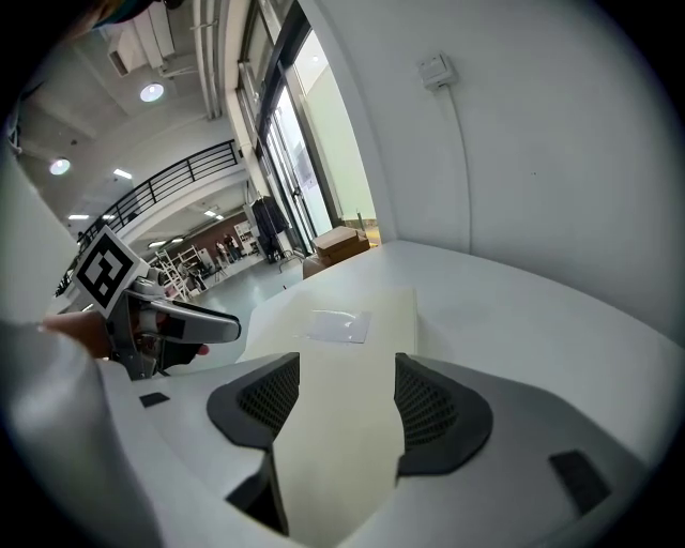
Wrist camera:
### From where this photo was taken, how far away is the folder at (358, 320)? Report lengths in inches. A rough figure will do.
9 in

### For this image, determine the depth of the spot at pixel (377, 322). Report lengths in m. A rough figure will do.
0.21 m

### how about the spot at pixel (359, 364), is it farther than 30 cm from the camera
No

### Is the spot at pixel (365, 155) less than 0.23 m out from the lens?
No

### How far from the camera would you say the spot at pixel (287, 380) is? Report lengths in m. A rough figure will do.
0.08 m

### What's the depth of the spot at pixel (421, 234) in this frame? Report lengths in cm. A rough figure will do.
54 cm

